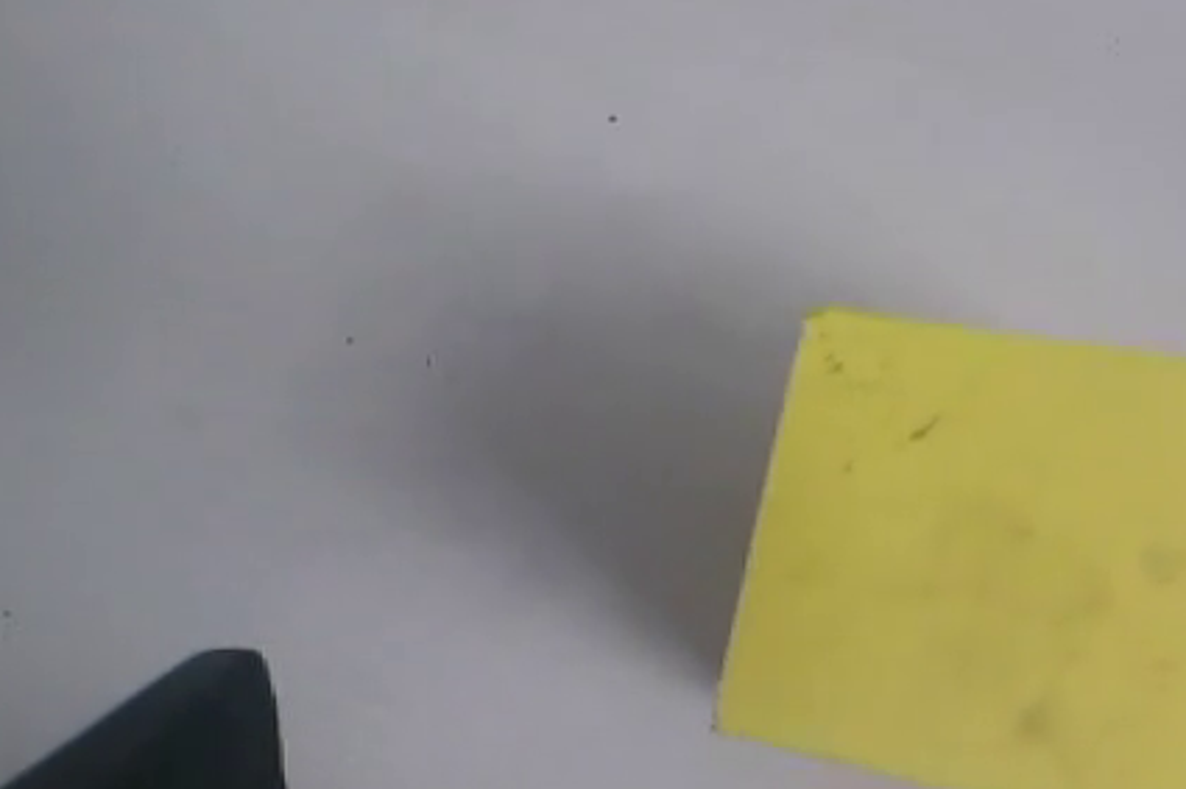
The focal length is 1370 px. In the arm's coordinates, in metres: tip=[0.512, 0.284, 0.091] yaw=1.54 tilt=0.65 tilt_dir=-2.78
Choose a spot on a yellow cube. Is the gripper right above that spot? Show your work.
Yellow cube: at (983, 595)
Going straight down, the gripper lands at: (870, 731)
Error right in the picture ≈ 0.015 m
Error up in the picture ≈ 0.017 m
Picture right, in the arm's axes = (cos(yaw), sin(yaw)) = (cos(1.54), sin(1.54)) = (0.031, 1.000)
Picture up, in the arm's axes = (-sin(yaw), cos(yaw)) = (-1.000, 0.031)
Move = error right × picture right + error up × picture up = 0.015 × (0.031, 1.000) + 0.017 × (-1.000, 0.031) = (-0.017, 0.016) m
New position = tip + move = (0.512, 0.284) + (-0.017, 0.016) = (0.495, 0.300) m
Length of the move = √((-0.017)² + 0.016²) = 0.023 m
Lined up (within 0.02 m)? 0.023 ≥ 0.02, so no
